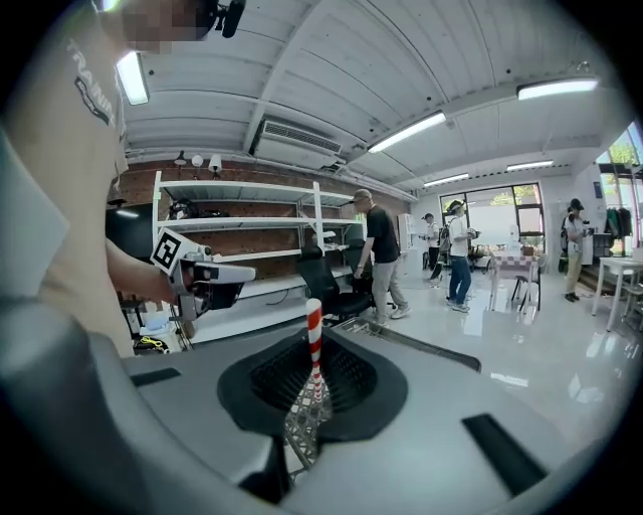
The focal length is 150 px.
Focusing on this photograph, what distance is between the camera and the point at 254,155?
205.9 centimetres

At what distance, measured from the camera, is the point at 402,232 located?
179.94 inches

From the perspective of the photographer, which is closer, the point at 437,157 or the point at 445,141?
the point at 445,141

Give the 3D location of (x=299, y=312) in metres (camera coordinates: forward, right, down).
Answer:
(2.106, -0.312, 0.827)

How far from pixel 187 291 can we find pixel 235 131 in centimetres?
270.2

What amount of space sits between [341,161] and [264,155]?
143.3cm

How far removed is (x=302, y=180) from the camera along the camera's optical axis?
2.740 meters

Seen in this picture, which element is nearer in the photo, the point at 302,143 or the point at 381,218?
the point at 381,218

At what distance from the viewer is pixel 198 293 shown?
23.3cm

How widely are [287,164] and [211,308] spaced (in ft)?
9.210

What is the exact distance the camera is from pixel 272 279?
2.354 meters

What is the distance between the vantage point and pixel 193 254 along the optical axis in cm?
22.1

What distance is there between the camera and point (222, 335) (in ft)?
4.820

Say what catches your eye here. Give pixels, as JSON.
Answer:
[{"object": "red-and-white striped straw", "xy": [313, 337]}]

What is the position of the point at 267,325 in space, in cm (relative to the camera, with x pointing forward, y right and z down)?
(177.0, -68.2, 89.3)

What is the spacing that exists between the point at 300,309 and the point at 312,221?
1305 mm

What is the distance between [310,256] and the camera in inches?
66.60

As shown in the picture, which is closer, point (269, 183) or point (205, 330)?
point (205, 330)
